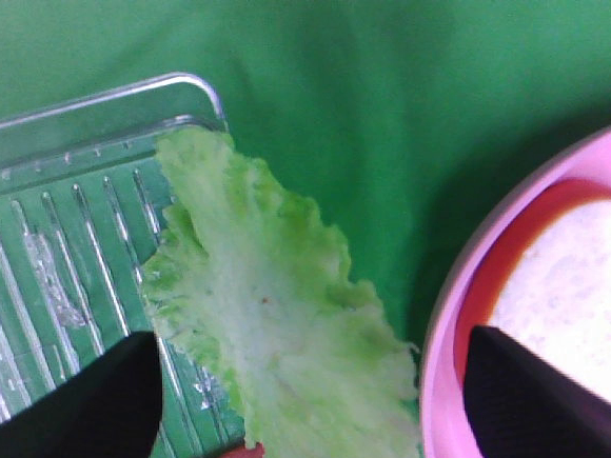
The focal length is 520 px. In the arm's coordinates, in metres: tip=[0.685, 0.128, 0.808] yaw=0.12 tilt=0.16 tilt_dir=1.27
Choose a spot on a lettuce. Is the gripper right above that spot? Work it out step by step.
Lettuce: pixel (249, 290)
Going straight down, the gripper lands at: (309, 352)
Error right in the picture ≈ -0.015 m
Error up in the picture ≈ 0.009 m
Picture right, in the arm's axes = (cos(yaw), sin(yaw)) = (cos(0.12), sin(0.12)) = (0.993, 0.120)
Picture up, in the arm's axes = (-sin(yaw), cos(yaw)) = (-0.120, 0.993)
Move = error right * picture right + error up * picture up = -0.015 * (0.993, 0.120) + 0.009 * (-0.120, 0.993) = (-0.016, 0.007) m
Target = tip + move = (0.685, 0.128) + (-0.016, 0.007) = (0.669, 0.135) m
Length of the move = sqrt((-0.016)^2 + 0.007^2) = 0.017 m
Lined up (within 0.02 m)? 0.017 < 0.02, so yes
